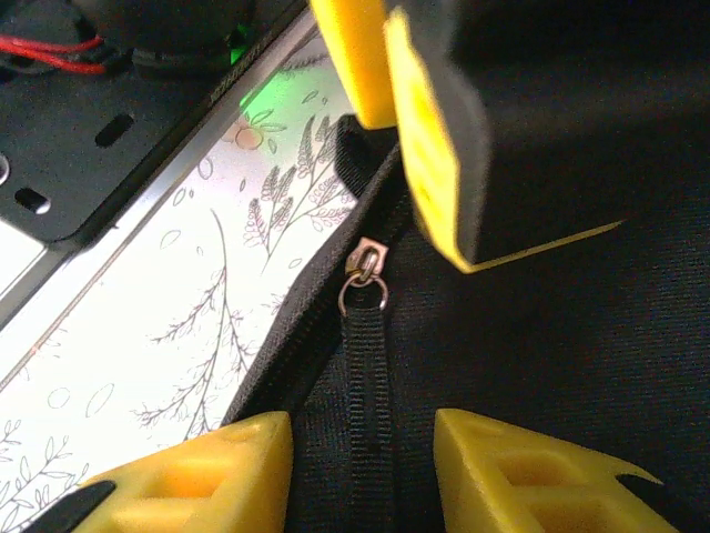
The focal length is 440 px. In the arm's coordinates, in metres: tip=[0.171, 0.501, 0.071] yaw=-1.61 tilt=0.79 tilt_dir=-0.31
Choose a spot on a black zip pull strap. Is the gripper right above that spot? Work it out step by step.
Black zip pull strap: at (363, 321)
Where the gripper would land: (359, 430)
Offset right in the image ≈ 0.001 m
Offset up in the image ≈ 0.025 m
Image right, in the arm's axes = (cos(yaw), sin(yaw)) = (cos(-1.61), sin(-1.61)) = (-0.039, -0.999)
Image up, in the arm's axes = (-sin(yaw), cos(yaw)) = (0.999, -0.039)
Move = offset right × image right + offset up × image up = 0.001 × (-0.039, -0.999) + 0.025 × (0.999, -0.039) = (0.025, -0.002) m
Target = tip + move = (0.171, 0.501) + (0.025, -0.002) = (0.196, 0.499) m
Distance to move = √(0.025² + (-0.002)²) = 0.025 m
Lined up (within 0.02 m)? 0.025 ≥ 0.02, so no
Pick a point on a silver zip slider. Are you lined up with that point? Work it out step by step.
Silver zip slider: at (366, 261)
Where the gripper would land: (359, 430)
Offset right in the image ≈ 0.002 m
Offset up in the image ≈ 0.040 m
Image right, in the arm's axes = (cos(yaw), sin(yaw)) = (cos(-1.61), sin(-1.61)) = (-0.039, -0.999)
Image up, in the arm's axes = (-sin(yaw), cos(yaw)) = (0.999, -0.039)
Move = offset right × image right + offset up × image up = 0.002 × (-0.039, -0.999) + 0.040 × (0.999, -0.039) = (0.040, -0.004) m
Target = tip + move = (0.171, 0.501) + (0.040, -0.004) = (0.211, 0.497) m
Distance to move = √(0.040² + (-0.004)²) = 0.040 m
Lined up (within 0.02 m)? 0.040 ≥ 0.02, so no
